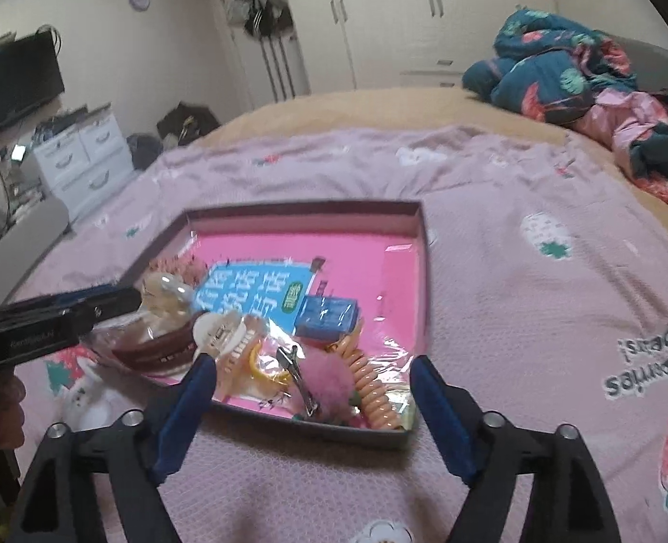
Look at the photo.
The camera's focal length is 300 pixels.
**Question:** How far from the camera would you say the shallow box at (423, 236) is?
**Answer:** ~24.9 centimeters

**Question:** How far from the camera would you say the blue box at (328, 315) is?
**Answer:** ~20.4 centimeters

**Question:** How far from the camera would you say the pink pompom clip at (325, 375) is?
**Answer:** ~16.0 centimeters

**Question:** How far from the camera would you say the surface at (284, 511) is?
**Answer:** ~12.2 centimeters

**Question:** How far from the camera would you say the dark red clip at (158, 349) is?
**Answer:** ~20.1 centimeters

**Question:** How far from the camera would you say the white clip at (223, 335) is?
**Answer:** ~18.8 centimeters

